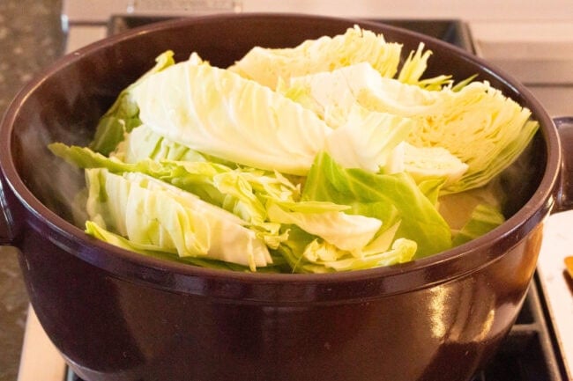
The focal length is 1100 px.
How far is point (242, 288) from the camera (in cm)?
48.7
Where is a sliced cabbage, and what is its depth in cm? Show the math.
Location: (437, 117)
Opposite edges: (293, 78), (524, 149)
Span in the image = sqrt((524 - 293)^2 + (149 - 78)^2) = 242 px
Actual span ≈ 13.7 cm
Depth = focal length * actual span / span in the image = 1100 * 13.7 / 242 = 62.3 cm
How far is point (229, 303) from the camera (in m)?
0.493
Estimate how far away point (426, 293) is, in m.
0.506
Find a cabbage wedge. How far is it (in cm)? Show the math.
Location: (230, 117)
Opposite edges: (137, 87), (322, 147)
Span in the image = sqrt((322 - 137)^2 + (147 - 87)^2) = 194 px
Actual span ≈ 10.3 cm
Depth = focal length * actual span / span in the image = 1100 * 10.3 / 194 = 58.4 cm
